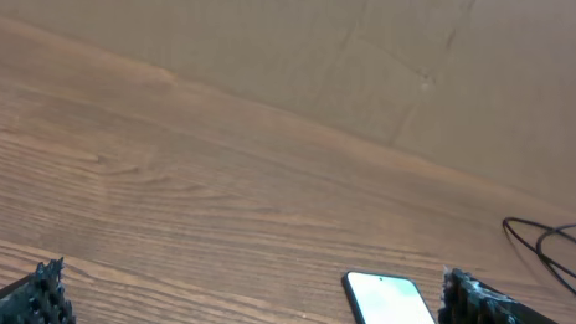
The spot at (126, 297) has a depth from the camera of 266 millimetres.
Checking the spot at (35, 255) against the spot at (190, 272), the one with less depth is the spot at (35, 255).
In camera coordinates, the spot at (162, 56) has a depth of 581 millimetres.
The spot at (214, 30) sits 570 millimetres from the camera.
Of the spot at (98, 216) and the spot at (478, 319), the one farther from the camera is the spot at (98, 216).
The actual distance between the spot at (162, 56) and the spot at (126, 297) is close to 408 millimetres.
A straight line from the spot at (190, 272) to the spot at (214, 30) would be 382 millimetres long.
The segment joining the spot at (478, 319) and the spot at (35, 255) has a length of 276 millimetres.
